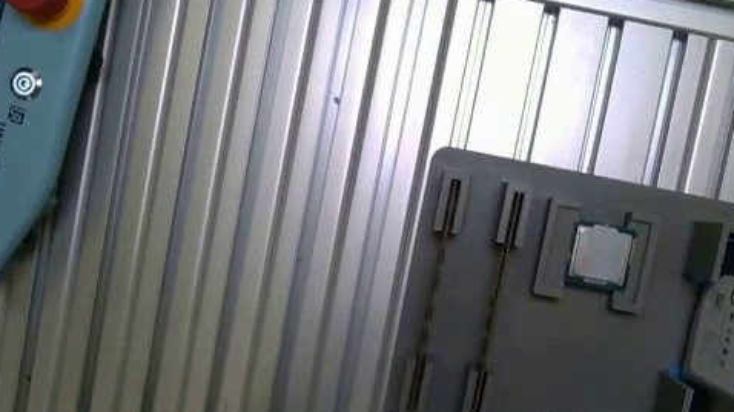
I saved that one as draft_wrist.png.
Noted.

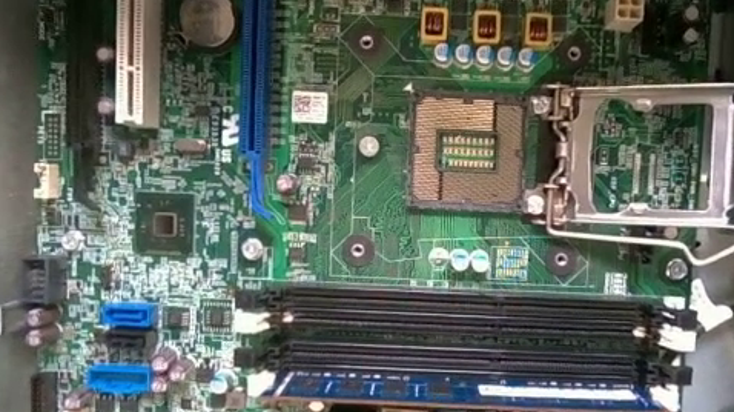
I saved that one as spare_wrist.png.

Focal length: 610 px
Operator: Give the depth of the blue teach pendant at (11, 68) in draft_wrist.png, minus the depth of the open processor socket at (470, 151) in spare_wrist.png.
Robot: 10.6 cm.
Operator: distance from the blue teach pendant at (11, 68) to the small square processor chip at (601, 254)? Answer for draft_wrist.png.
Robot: 34.3 cm.
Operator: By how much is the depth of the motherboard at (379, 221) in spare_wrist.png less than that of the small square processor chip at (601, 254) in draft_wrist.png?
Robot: 12.3 cm.
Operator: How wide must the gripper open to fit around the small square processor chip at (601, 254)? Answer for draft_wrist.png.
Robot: 3.3 cm.
